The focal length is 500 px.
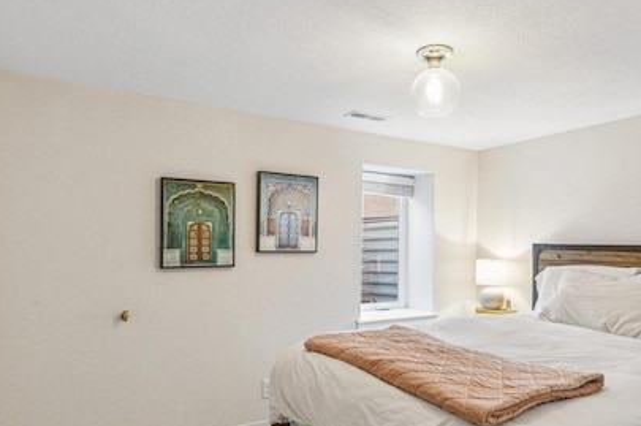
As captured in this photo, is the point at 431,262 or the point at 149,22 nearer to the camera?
the point at 149,22

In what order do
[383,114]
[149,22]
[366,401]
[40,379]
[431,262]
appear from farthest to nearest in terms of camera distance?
[431,262] → [383,114] → [40,379] → [149,22] → [366,401]

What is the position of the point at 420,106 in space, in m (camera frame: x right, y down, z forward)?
(0.44, -0.46, 2.18)

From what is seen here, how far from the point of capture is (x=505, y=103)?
3.02 m

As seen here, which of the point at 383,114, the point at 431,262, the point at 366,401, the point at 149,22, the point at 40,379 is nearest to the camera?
the point at 366,401

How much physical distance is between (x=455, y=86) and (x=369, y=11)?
470mm

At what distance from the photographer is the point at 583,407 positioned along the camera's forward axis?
144 cm

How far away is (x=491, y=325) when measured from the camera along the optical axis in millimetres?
2774

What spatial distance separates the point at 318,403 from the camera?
2.06 metres

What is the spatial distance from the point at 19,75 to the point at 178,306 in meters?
1.50

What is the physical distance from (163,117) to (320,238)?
1.30 m

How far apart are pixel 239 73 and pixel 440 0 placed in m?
1.21

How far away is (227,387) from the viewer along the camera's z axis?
10.6 ft

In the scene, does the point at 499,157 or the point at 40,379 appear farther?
the point at 499,157

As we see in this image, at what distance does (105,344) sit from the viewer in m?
2.93

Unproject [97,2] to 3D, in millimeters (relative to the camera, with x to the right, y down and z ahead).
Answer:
(-820, -778, 1996)

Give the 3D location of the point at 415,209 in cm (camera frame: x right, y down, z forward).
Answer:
(85, -2, 439)

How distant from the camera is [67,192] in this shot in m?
2.88

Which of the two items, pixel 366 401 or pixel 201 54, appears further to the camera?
pixel 201 54

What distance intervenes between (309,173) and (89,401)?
76.9 inches

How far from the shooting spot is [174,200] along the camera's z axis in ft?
10.2

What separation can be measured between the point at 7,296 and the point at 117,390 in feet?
2.53

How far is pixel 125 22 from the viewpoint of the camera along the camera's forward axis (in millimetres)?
2161
